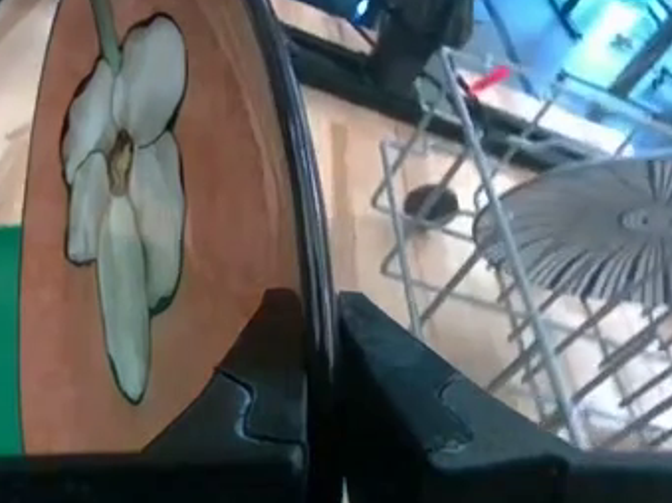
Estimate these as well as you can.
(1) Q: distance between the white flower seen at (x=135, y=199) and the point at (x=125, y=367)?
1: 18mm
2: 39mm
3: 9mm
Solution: 2
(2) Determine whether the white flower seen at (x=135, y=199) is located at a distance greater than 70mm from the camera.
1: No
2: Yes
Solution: 2
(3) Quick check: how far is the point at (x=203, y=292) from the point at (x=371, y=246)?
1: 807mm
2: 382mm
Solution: 2
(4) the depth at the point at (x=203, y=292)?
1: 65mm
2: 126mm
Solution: 2
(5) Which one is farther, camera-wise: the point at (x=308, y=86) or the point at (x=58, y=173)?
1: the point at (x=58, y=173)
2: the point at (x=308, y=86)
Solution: 2
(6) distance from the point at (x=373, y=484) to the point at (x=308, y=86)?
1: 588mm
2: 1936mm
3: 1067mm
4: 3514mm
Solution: 1
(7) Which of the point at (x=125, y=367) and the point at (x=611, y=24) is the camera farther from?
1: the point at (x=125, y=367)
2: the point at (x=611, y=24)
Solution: 2
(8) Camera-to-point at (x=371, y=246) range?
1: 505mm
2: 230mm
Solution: 1
